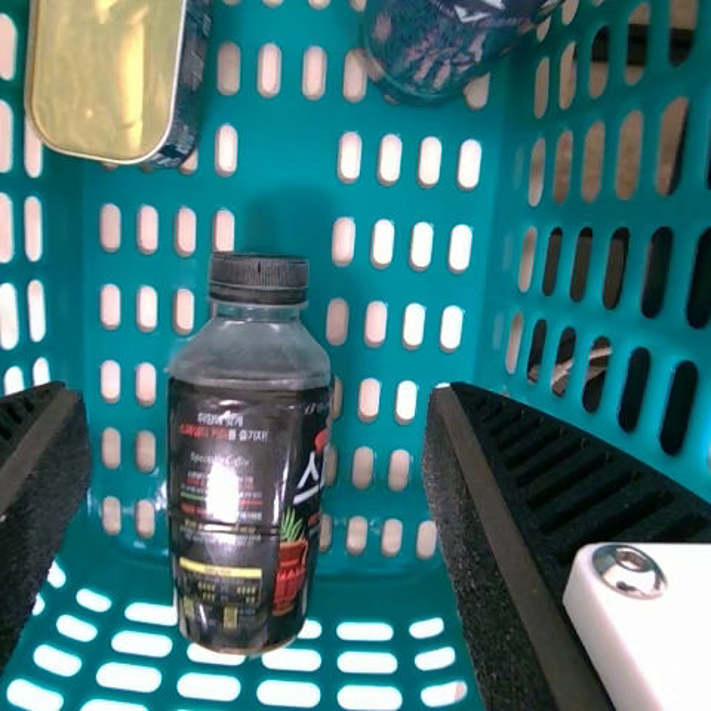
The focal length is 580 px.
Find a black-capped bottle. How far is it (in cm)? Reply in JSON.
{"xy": [243, 491], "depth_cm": 21.7}
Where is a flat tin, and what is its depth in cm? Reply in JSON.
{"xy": [107, 77], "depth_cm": 21.0}
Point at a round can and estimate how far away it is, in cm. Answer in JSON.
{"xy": [437, 46], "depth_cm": 17.5}
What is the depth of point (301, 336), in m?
0.23
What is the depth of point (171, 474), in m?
0.23
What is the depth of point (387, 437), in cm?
28.6
